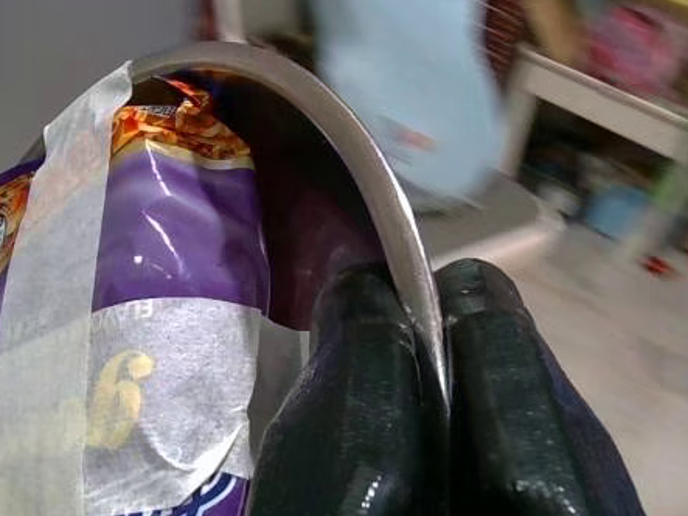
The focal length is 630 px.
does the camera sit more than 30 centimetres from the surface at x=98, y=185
nope
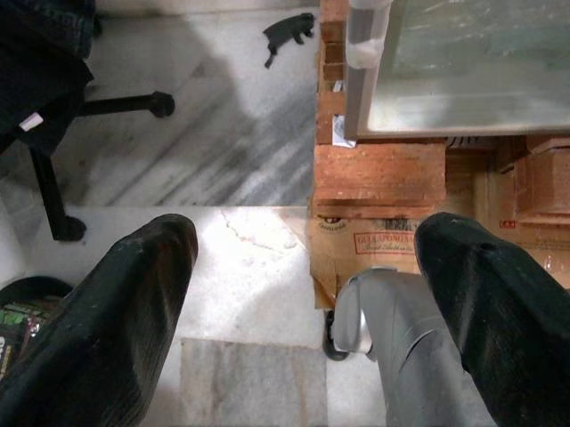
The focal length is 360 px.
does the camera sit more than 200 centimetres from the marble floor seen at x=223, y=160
nope
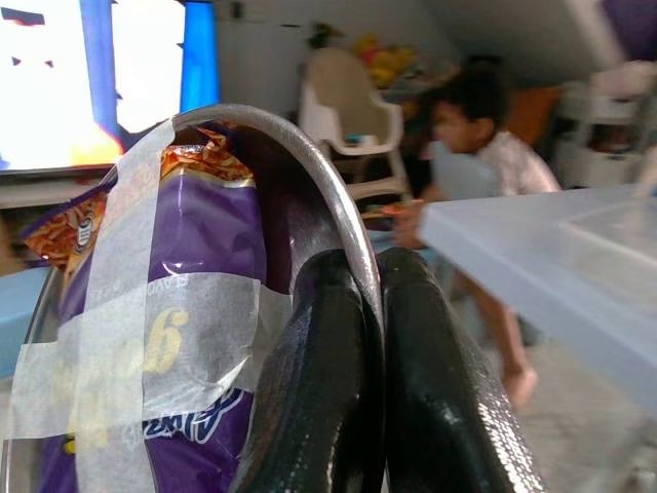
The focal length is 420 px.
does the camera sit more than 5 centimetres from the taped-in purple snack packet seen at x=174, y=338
yep
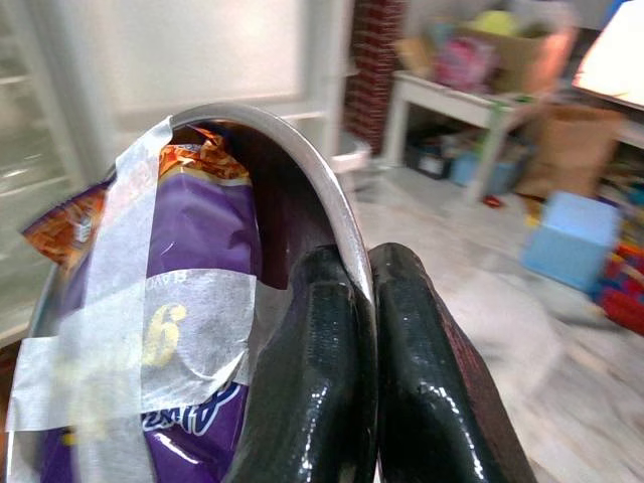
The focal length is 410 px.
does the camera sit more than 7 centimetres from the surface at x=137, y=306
yep
